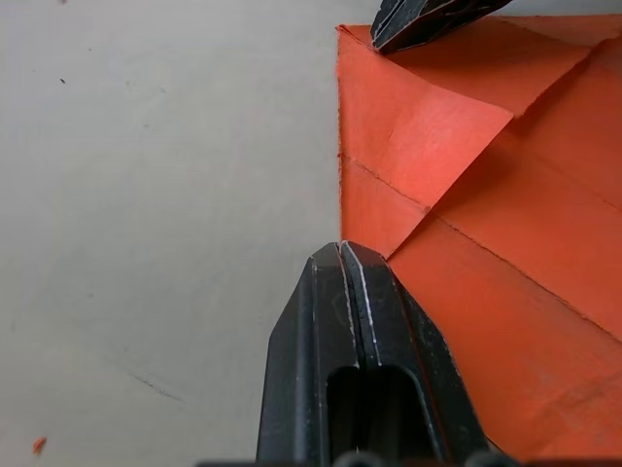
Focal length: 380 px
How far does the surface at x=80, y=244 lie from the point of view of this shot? 104 millimetres
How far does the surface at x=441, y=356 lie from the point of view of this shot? 62 millimetres
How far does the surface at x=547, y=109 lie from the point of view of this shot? 112 millimetres
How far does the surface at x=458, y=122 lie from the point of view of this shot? 111 millimetres
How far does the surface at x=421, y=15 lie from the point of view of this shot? 114 millimetres
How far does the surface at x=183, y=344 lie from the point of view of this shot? 91 millimetres
